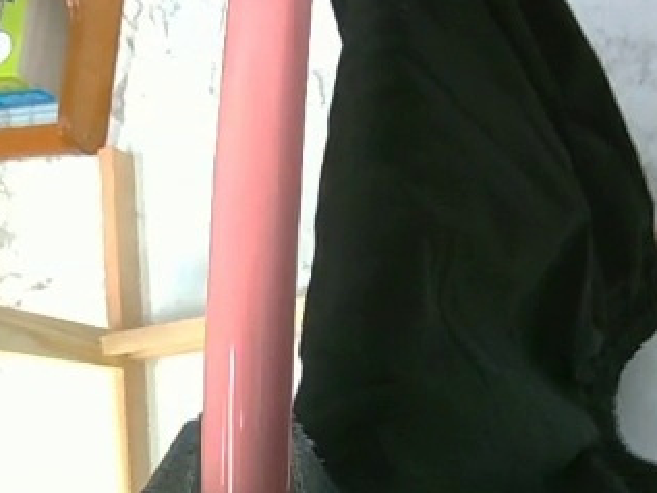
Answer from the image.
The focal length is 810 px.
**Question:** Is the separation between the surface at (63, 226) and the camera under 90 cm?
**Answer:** Yes.

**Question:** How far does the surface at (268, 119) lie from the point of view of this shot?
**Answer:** 0.102 m.

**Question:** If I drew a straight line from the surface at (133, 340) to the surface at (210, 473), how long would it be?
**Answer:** 0.376 m.

